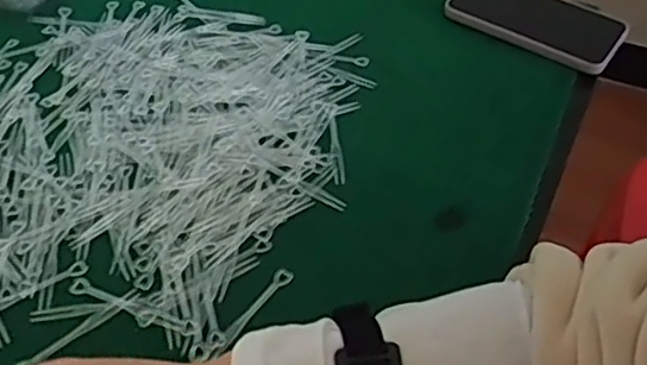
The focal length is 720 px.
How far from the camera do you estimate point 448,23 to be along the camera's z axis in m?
0.660

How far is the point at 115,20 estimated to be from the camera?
2.247 feet

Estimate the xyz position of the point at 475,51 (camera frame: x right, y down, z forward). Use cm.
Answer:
(13.7, -11.8, 64.3)

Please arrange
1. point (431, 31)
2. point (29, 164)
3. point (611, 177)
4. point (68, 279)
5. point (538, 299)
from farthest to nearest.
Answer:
1. point (611, 177)
2. point (431, 31)
3. point (29, 164)
4. point (68, 279)
5. point (538, 299)

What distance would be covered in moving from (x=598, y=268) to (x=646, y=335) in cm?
5.4

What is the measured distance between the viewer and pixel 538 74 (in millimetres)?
621

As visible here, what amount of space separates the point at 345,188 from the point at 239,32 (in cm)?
21.2

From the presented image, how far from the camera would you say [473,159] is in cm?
55.6

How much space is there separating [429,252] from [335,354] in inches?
5.50

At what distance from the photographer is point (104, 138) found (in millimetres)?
585

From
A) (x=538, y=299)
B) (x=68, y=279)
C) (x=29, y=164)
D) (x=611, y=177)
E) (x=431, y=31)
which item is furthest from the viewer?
(x=611, y=177)

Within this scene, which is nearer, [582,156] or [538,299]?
[538,299]

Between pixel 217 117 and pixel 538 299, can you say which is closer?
pixel 538 299

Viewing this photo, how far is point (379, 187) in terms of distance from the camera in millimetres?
545

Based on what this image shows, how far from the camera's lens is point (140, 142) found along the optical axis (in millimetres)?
578

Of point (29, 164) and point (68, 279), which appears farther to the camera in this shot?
point (29, 164)

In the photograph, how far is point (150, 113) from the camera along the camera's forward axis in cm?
59.8

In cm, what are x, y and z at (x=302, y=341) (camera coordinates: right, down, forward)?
(-1.1, 8.6, 39.9)

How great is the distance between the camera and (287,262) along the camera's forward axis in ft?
1.654

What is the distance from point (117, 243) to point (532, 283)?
28.7cm

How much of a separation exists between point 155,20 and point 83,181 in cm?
19.9

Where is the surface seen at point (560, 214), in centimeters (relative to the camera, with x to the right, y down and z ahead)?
(48.4, 6.6, 145.6)

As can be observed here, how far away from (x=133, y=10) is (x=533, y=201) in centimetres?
41.8
